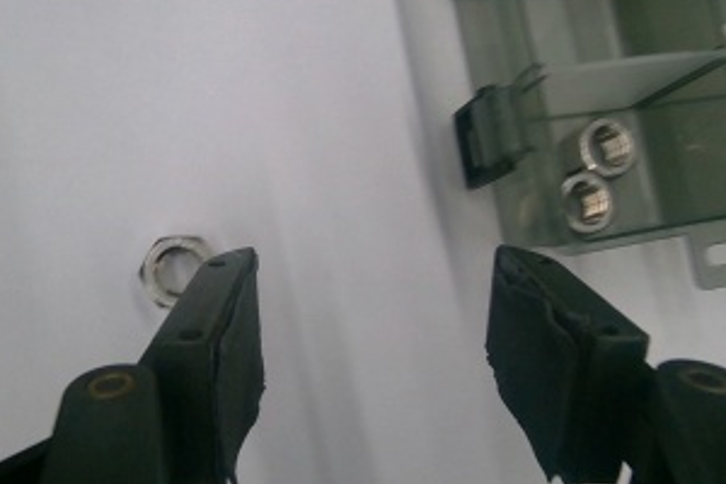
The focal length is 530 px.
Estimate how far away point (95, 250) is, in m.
0.161
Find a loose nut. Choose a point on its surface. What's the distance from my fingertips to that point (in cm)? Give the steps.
Where the fingertips would meet: at (372, 284), depth ≈ 11.2 cm
Loose nut: at (170, 264), depth ≈ 16.3 cm
Forward = object depth - fingertip depth = 16.3 - 11.2 = 5.1 cm
Right of the fingertips ≈ -5.8 cm
Down from the fingertips ≈ -0.3 cm
Total distance = √(forward² + right² + down²) = √(5.1² + (-5.8)² + (-0.3)²) = 7.7 cm
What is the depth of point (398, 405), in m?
0.171
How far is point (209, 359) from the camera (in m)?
0.071
